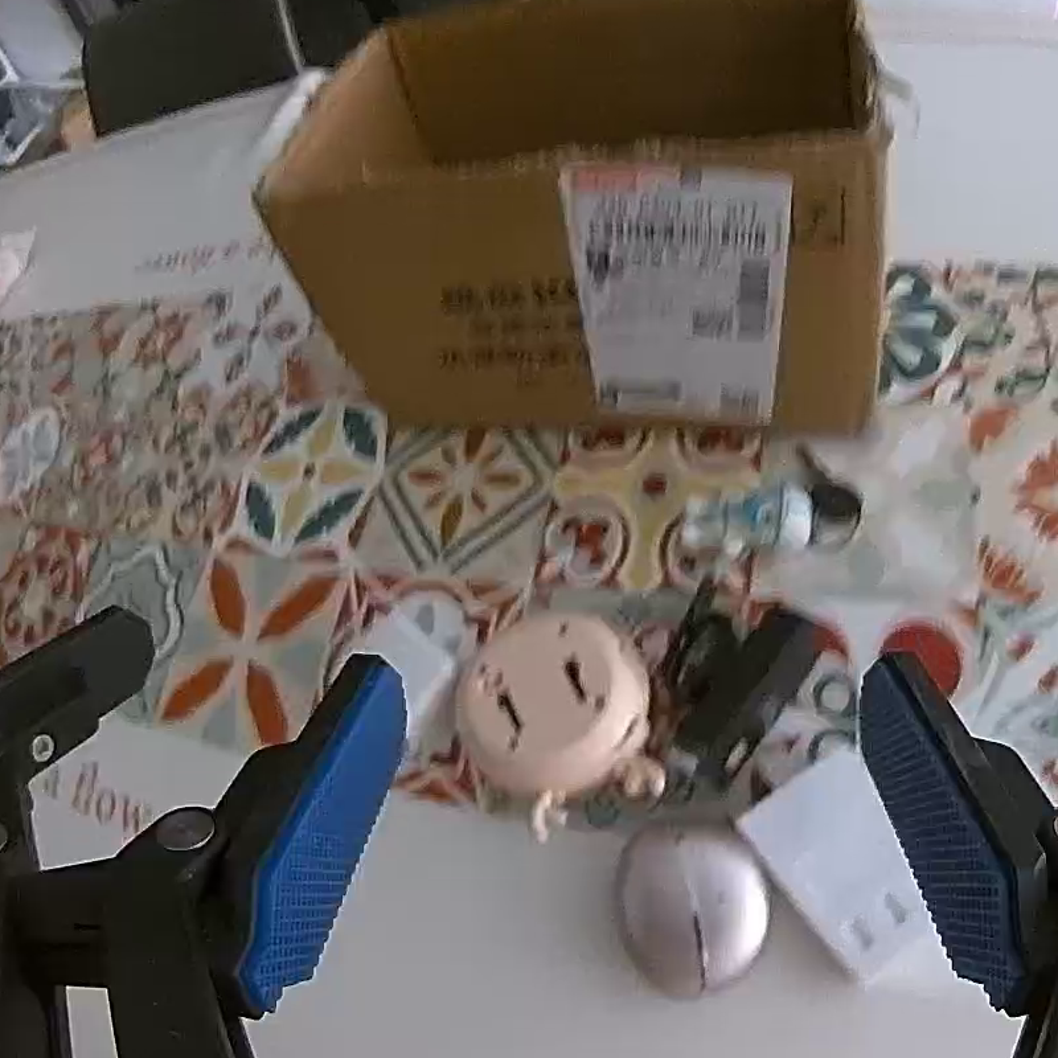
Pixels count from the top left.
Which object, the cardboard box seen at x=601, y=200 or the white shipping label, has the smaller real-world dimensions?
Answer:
The white shipping label.
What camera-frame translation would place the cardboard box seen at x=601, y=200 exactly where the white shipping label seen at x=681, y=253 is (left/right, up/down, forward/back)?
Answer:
Right by 3cm / down by 1cm / forward by 1cm.
